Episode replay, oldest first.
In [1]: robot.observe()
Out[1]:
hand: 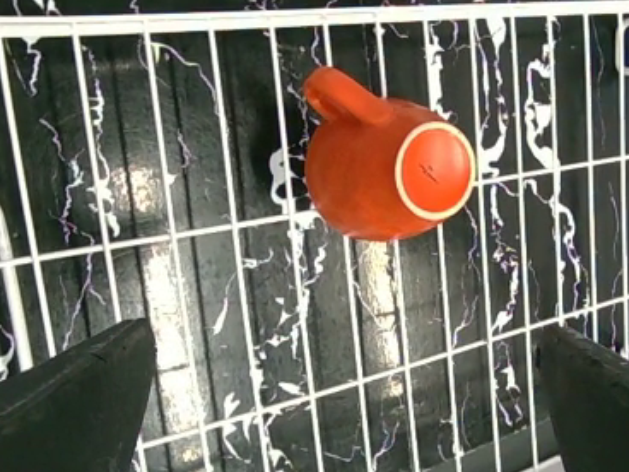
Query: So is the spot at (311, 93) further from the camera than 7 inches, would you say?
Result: Yep.
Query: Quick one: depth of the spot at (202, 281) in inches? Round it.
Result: Around 13 inches.
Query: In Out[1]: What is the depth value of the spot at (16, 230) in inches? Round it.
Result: Around 12 inches.
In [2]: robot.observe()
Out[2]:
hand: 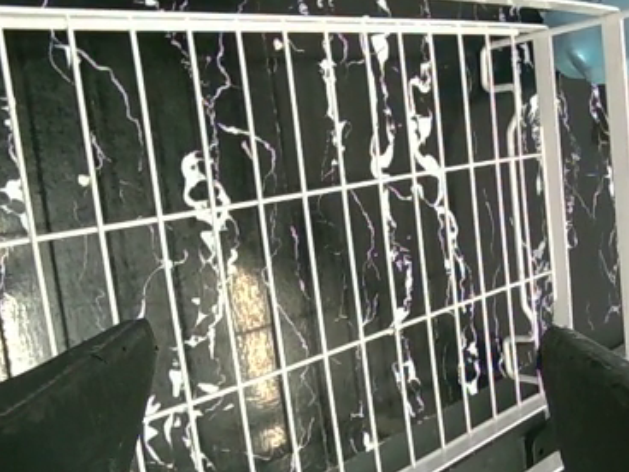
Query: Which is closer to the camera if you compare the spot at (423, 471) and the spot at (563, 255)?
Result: The spot at (423, 471).
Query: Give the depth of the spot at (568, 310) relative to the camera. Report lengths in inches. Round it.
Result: Around 20 inches.
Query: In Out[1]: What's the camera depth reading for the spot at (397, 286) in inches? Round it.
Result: Around 15 inches.
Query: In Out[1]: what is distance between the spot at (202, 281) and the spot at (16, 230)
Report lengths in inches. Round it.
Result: Around 3 inches.
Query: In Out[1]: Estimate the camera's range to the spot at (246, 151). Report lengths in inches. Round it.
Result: Around 13 inches.
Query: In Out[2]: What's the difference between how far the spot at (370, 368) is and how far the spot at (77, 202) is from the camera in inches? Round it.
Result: Around 4 inches.
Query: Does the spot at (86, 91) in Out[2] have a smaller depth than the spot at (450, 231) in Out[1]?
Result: Yep.
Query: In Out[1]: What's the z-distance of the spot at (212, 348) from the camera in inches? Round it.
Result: Around 13 inches.
